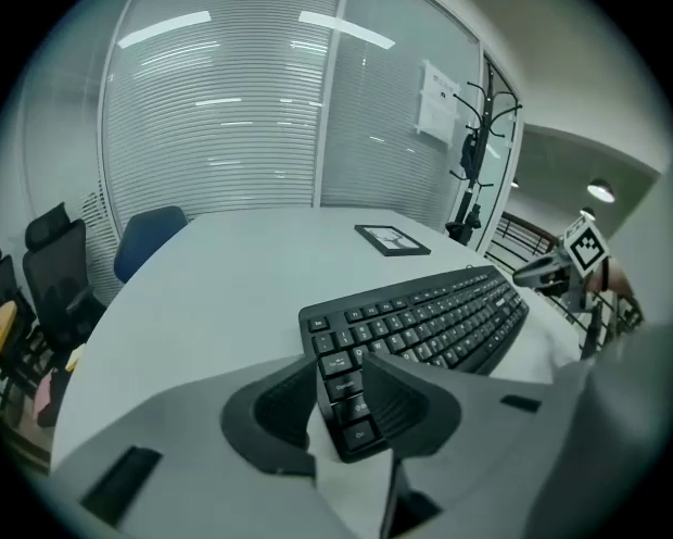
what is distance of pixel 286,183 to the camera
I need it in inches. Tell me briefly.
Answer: The estimated depth of pixel 286,183 from the camera is 26.8 in.
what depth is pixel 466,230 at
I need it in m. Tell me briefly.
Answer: Seen from the camera, pixel 466,230 lies at a depth of 0.741 m.
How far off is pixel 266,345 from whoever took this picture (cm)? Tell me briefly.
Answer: In this image, the depth of pixel 266,345 is roughly 17.0 cm.
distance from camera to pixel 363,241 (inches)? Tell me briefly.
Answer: From the lens, pixel 363,241 is about 17.6 in away.
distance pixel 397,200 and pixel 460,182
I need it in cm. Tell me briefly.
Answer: The direct distance between pixel 397,200 and pixel 460,182 works out to 60.0 cm.
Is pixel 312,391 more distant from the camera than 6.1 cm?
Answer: Yes.
